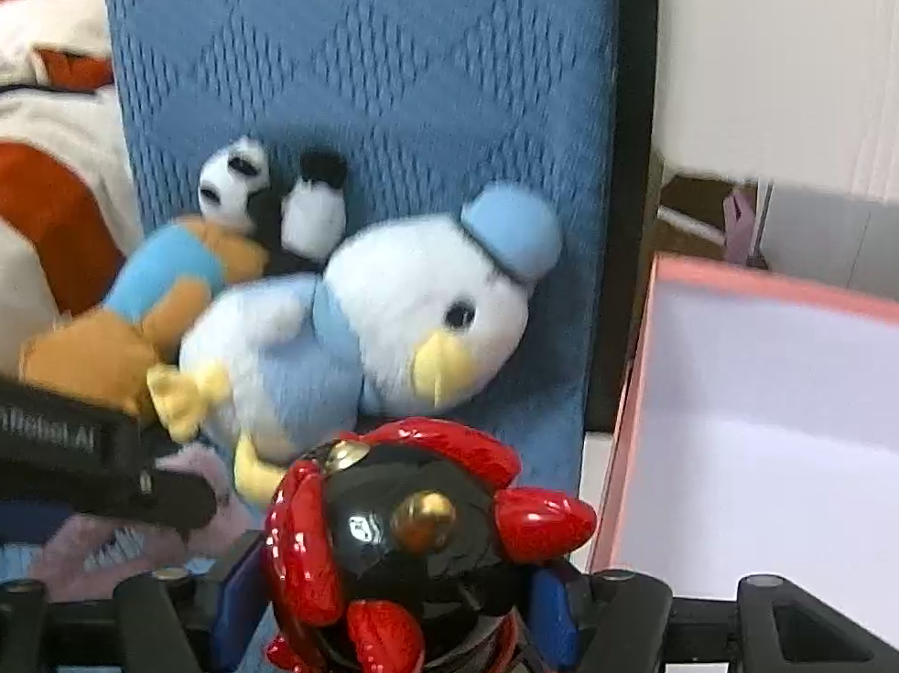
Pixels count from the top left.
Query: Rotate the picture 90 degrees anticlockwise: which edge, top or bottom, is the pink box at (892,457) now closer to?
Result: top
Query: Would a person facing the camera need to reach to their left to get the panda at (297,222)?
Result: no
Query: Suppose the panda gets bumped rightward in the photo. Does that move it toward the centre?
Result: yes
